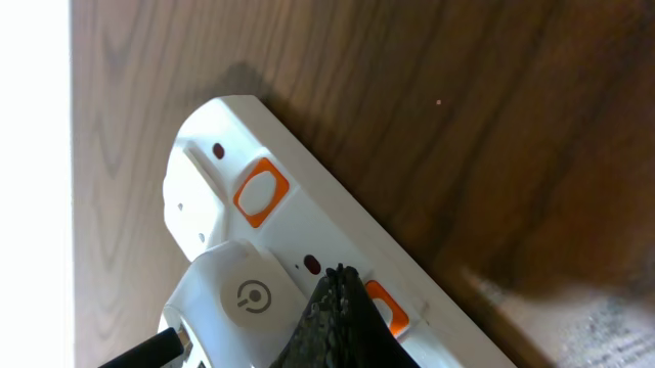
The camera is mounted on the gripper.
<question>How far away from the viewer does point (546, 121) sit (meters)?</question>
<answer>~0.078 m</answer>
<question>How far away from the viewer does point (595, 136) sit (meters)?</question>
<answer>~0.073 m</answer>
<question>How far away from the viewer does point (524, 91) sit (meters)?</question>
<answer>~0.079 m</answer>
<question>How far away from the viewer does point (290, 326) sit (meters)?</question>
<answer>~0.087 m</answer>
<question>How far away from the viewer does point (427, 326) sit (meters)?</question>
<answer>~0.090 m</answer>
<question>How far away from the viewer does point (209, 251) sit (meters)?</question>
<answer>~0.098 m</answer>
